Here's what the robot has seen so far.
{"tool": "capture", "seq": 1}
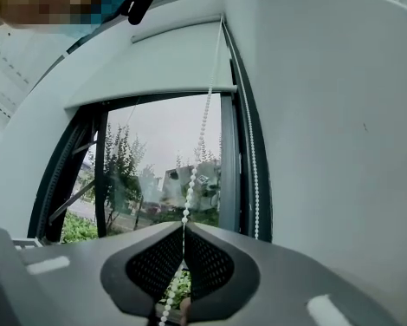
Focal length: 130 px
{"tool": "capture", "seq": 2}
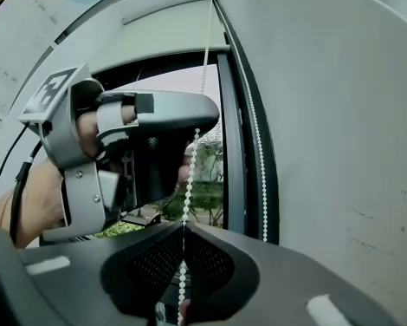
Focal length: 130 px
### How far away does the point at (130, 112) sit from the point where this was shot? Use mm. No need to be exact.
99 millimetres.

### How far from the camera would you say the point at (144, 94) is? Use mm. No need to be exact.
The depth is 100 millimetres.

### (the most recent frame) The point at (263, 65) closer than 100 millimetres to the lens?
nope

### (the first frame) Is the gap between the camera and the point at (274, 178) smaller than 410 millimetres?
yep

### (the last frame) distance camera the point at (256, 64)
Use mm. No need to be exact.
Roughly 245 millimetres from the viewpoint.

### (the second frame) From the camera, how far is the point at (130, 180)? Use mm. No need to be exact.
Depth: 126 millimetres.

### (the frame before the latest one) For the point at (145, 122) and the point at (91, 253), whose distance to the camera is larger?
The point at (145, 122) is the farther one.

